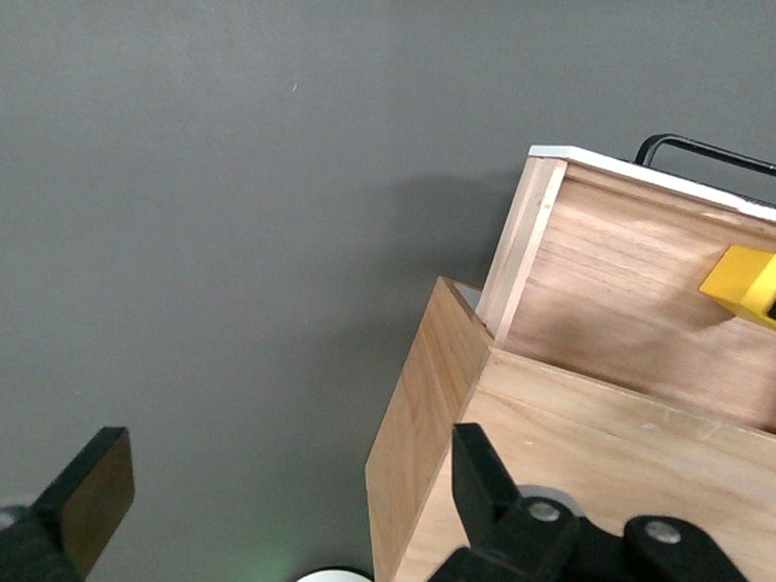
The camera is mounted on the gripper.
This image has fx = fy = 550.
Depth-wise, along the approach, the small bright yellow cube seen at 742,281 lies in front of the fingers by 281 millimeters.
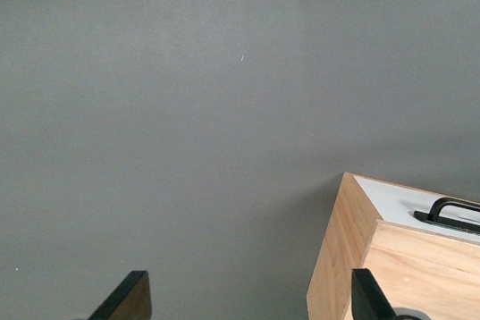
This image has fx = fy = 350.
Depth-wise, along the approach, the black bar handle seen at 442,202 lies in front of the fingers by 276 millimeters.
